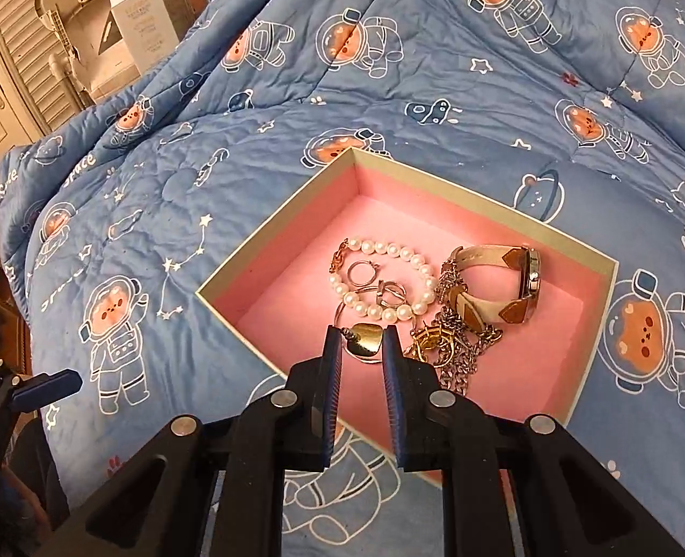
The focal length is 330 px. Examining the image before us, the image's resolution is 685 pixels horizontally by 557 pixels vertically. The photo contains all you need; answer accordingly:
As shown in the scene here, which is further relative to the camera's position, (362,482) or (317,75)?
(317,75)

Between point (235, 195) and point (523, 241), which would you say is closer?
point (523, 241)

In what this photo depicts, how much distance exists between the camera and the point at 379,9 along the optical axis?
0.282 meters

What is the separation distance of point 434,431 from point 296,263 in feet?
0.581

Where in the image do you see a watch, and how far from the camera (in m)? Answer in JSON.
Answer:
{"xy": [501, 279], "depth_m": 0.198}

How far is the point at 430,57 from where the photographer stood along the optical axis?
0.999 ft

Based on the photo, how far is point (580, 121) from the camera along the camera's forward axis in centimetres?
25.0

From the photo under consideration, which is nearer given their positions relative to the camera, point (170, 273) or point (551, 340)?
point (551, 340)

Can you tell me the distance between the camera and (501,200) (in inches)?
8.70

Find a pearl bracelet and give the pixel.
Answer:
(388, 279)

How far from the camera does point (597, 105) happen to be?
247 millimetres

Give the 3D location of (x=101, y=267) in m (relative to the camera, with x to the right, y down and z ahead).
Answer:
(-0.248, -0.005, 0.274)

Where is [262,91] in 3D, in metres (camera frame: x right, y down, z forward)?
(-0.105, -0.236, 0.364)

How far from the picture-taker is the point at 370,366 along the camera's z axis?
188mm

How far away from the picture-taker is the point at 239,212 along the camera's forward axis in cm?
27.2

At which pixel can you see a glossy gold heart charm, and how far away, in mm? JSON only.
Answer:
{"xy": [366, 341], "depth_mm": 123}

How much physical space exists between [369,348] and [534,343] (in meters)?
0.117

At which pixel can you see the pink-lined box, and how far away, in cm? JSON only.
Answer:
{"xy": [275, 236], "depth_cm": 20.8}

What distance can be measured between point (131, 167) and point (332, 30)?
0.314 metres

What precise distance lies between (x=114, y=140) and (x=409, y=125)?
413 mm

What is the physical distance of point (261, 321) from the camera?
0.711 ft
